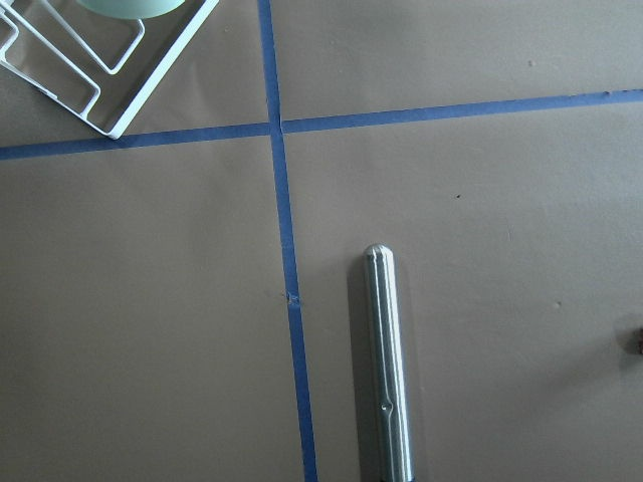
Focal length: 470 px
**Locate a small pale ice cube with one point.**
I can't find the small pale ice cube in this picture.

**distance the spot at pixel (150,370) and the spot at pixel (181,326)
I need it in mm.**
40 mm

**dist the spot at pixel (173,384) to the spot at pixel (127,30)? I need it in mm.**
271 mm

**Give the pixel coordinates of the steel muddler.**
(388,371)

